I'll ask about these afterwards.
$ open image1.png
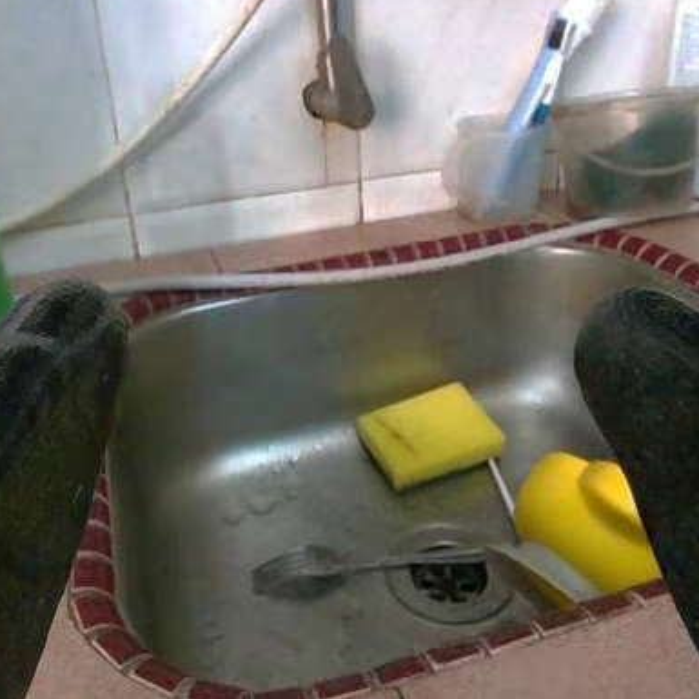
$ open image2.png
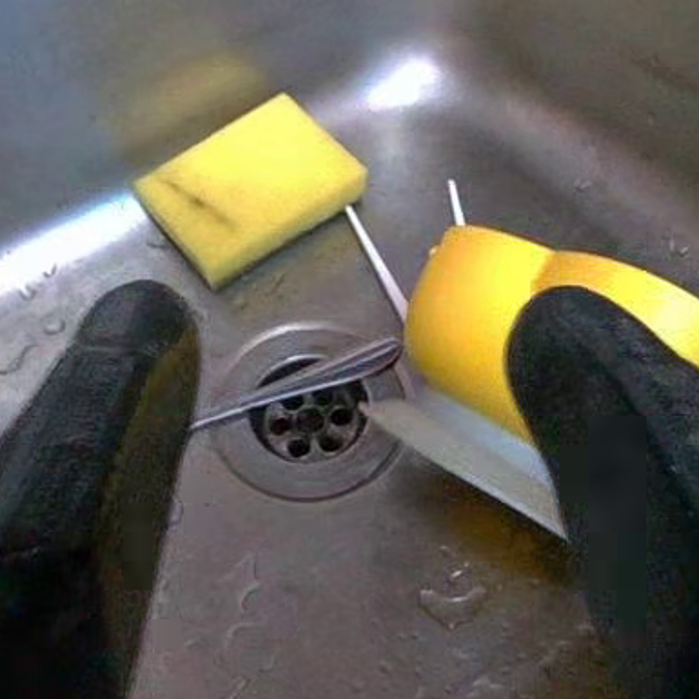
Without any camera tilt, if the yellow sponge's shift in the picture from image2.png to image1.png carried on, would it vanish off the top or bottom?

bottom

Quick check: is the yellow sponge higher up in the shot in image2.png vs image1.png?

yes

